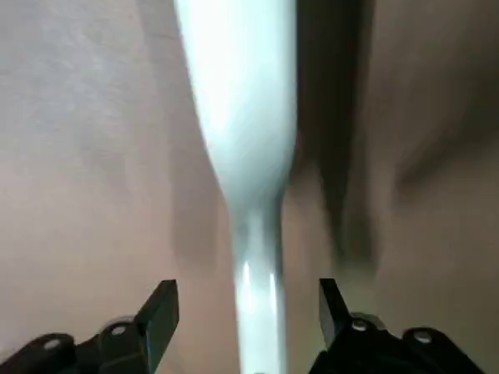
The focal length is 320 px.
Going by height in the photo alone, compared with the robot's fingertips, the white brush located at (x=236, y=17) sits higher.
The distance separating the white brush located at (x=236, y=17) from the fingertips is 118 millimeters.
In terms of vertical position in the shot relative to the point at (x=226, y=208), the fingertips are further down.
